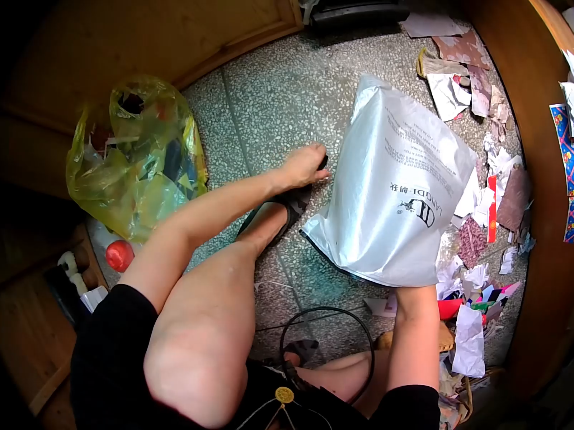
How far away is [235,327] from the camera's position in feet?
0.617

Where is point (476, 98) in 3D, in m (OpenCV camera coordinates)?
(0.497, -0.331, 0.368)

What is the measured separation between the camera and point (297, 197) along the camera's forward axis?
0.485 metres

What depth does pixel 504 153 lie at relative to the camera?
0.389 metres

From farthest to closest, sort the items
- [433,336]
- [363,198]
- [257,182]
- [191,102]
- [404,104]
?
[191,102] → [404,104] → [257,182] → [363,198] → [433,336]

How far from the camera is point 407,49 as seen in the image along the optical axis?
1.306 feet

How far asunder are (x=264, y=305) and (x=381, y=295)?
0.328m

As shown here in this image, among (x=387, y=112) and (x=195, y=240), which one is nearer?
(x=195, y=240)

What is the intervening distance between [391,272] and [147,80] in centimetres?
63.5

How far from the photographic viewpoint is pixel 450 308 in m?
0.464

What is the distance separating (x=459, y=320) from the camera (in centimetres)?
43.0

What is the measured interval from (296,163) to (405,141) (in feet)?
0.743

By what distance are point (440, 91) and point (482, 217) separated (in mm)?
373

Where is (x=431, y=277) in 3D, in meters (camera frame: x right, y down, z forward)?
(0.211, 0.093, 0.266)

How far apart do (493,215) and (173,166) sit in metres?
0.895

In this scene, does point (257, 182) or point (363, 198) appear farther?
point (257, 182)

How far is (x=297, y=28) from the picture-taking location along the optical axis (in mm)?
411

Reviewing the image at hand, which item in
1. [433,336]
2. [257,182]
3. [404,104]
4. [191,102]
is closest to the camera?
[433,336]

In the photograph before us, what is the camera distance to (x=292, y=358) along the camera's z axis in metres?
0.551

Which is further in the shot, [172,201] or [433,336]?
[172,201]

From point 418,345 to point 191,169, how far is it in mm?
553

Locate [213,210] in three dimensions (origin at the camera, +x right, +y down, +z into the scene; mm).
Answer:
(-109, -7, 318)

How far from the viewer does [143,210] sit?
20.02 inches
